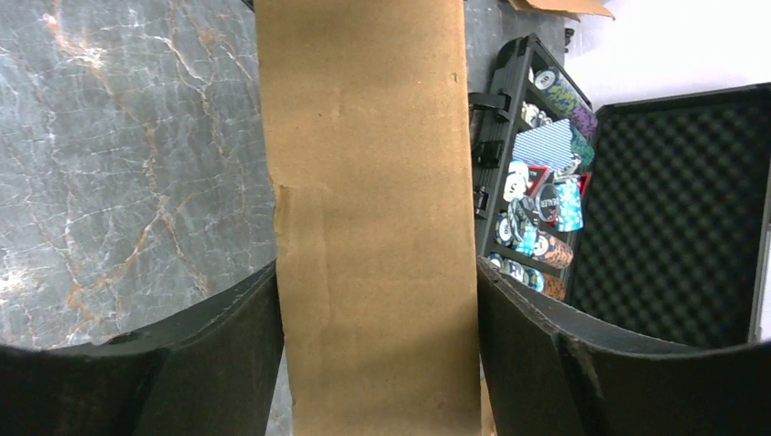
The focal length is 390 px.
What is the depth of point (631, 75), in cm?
59.8
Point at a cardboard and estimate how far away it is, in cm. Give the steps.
Pixel: (362, 59)
Endpoints: (274, 222), (470, 212)
Apparent span = √((470 − 274)² + (222 − 212)²) = 196 px
Physical span ≈ 5.8 cm
Depth = focal length × physical span / apparent span = 390 × 5.8 / 196 = 11.5 cm
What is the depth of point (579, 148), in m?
0.54
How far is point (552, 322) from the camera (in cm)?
8.4
